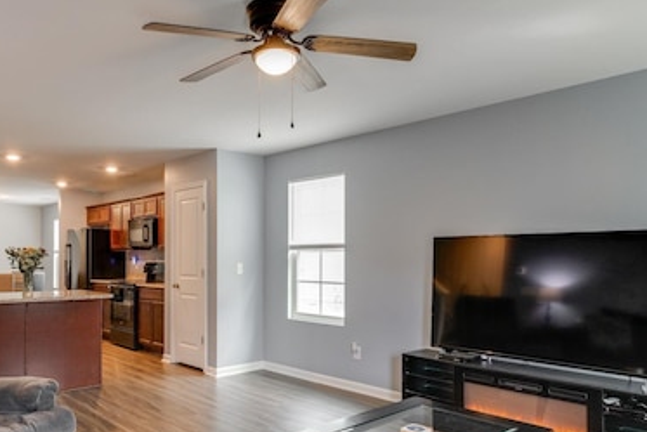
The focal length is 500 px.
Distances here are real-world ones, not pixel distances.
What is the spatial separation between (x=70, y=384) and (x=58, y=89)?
2776mm

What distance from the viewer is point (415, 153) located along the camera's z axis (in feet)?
15.3

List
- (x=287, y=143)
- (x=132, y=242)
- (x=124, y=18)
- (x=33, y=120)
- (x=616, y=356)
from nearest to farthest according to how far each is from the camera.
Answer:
(x=124, y=18) < (x=616, y=356) < (x=33, y=120) < (x=287, y=143) < (x=132, y=242)

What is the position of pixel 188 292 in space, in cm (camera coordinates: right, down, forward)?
(-160, 90, 567)

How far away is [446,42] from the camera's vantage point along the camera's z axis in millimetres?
3039

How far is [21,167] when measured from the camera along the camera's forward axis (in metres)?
6.19

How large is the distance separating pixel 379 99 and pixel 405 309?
1835mm

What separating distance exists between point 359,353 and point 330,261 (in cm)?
100

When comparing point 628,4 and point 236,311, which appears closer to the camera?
point 628,4

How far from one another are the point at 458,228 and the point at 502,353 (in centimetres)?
106

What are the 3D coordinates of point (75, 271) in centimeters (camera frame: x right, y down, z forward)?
(-425, 94, 799)

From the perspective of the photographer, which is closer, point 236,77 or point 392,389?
point 236,77

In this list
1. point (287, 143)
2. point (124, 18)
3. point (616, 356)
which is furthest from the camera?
point (287, 143)

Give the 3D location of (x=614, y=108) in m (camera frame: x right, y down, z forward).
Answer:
(1.86, -0.67, 3.73)

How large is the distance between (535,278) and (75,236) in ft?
23.6

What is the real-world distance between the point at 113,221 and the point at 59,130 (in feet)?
11.7

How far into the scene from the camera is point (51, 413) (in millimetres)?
2349

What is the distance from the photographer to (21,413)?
2.33m

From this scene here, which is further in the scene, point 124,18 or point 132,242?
point 132,242

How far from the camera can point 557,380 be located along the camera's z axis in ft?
10.9

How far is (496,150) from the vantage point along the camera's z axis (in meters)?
4.21

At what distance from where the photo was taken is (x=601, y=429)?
10.3ft

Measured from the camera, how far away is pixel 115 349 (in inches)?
262
